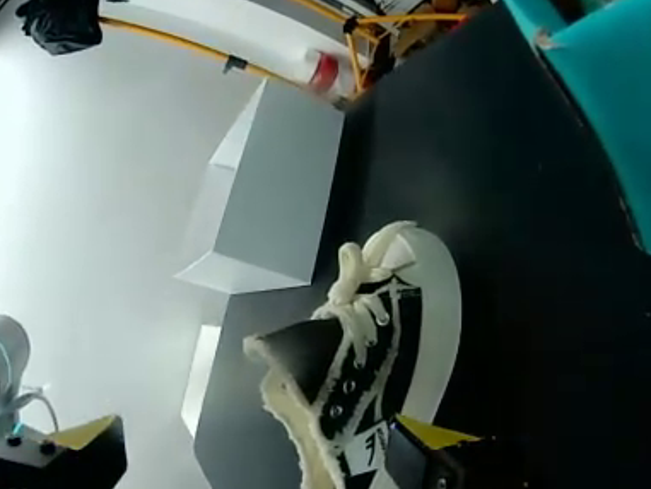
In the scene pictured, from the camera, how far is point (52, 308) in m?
1.126

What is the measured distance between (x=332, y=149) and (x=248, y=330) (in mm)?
348

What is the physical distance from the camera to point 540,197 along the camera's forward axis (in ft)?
0.741

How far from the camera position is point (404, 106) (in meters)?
0.422

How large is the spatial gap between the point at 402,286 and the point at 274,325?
0.332 m

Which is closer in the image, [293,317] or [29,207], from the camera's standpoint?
[293,317]

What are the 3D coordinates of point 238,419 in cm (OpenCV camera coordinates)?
(-13.9, 29.0, 53.3)

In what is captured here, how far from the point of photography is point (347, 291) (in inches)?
10.16

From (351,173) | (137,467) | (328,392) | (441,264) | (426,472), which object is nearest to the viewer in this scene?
(426,472)

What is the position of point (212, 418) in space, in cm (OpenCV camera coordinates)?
(-22.5, 35.6, 65.0)

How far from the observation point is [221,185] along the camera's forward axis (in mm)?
799

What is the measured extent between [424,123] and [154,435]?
1489 mm

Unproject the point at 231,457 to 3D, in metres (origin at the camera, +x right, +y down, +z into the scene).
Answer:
(-0.148, 0.354, 0.508)

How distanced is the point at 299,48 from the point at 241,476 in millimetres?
2319

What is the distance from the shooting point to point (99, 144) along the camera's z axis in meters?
1.383

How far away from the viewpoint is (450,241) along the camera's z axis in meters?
0.295

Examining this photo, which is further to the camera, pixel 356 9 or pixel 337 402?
pixel 356 9

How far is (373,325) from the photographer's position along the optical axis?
0.767 feet

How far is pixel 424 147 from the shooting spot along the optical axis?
14.38 inches

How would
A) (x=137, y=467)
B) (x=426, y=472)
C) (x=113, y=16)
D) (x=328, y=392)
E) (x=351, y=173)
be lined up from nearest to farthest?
(x=426, y=472) < (x=328, y=392) < (x=351, y=173) < (x=137, y=467) < (x=113, y=16)

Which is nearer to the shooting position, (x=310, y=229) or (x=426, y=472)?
(x=426, y=472)

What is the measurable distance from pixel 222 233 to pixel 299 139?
0.188 m

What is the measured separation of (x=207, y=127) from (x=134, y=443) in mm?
1532
